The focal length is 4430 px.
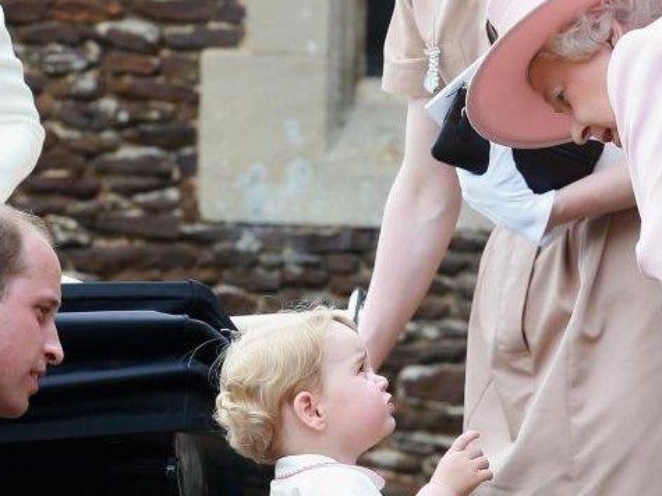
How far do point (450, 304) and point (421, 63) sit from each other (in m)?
6.36

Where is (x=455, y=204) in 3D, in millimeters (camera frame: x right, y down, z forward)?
(248, -88, 8862)

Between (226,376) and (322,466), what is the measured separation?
227 mm

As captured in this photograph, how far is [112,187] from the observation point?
15.1m

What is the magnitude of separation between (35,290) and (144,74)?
336 inches

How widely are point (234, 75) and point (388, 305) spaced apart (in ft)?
20.3

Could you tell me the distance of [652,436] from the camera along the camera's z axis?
7.92m

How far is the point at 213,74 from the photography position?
1496 centimetres

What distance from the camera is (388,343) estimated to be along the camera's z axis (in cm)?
881

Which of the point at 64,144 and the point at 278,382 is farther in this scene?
the point at 64,144

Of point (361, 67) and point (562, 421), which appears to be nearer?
point (562, 421)

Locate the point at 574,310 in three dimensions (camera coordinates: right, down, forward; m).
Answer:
(0.44, 0.11, 8.07)

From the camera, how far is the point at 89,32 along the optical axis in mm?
14909

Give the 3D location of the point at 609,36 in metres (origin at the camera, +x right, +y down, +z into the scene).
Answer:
(0.42, -0.32, 6.68)

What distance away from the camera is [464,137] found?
319 inches

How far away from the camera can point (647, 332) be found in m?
7.95

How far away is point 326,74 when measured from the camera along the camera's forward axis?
14.9 meters

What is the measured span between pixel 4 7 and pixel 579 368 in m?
6.92

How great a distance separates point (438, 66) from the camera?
27.7ft

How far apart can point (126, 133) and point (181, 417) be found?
24.6 feet

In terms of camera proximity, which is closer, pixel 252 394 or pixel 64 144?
pixel 252 394
